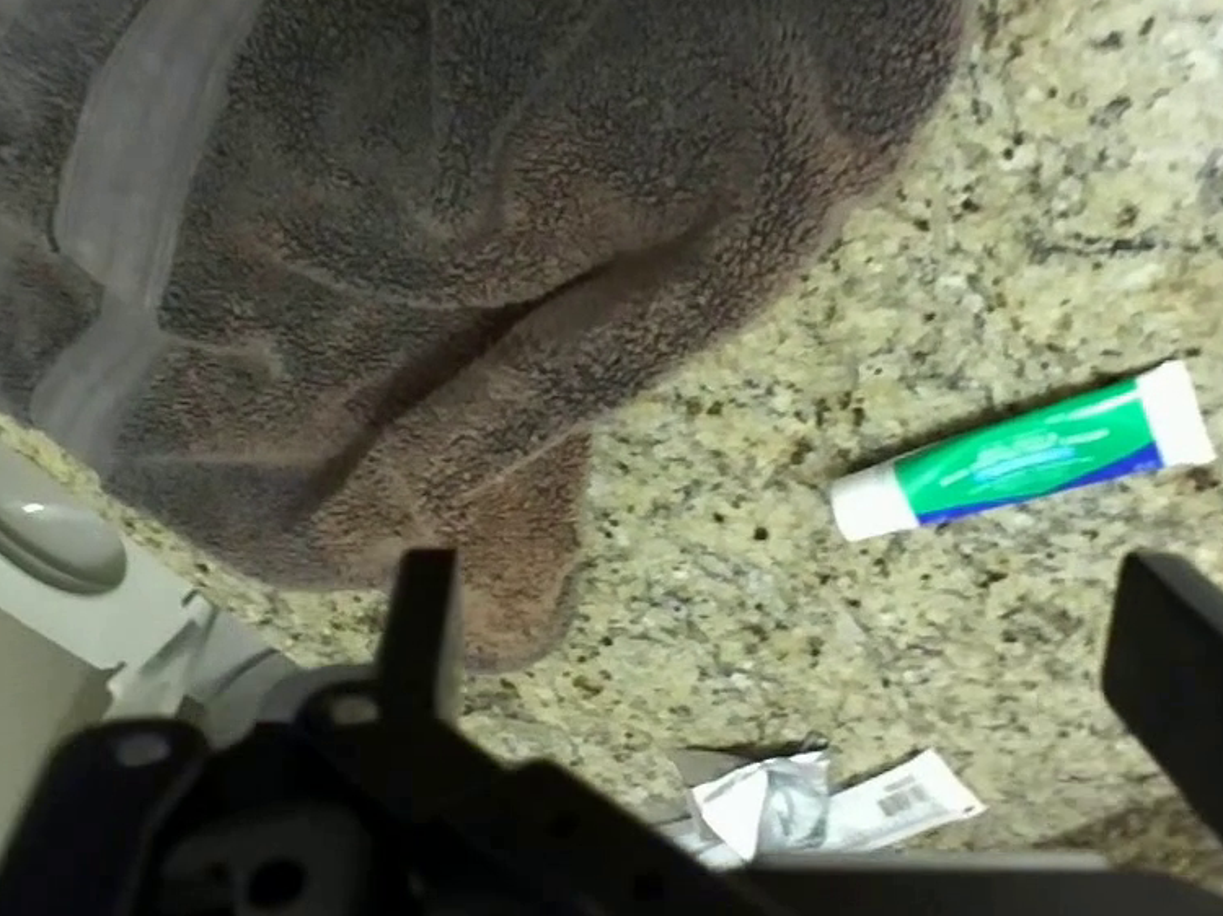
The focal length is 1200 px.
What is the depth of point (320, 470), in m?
0.465
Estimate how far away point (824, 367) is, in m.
0.414
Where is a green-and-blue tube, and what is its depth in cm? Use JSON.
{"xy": [1026, 455], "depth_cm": 39.7}
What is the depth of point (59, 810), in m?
0.099
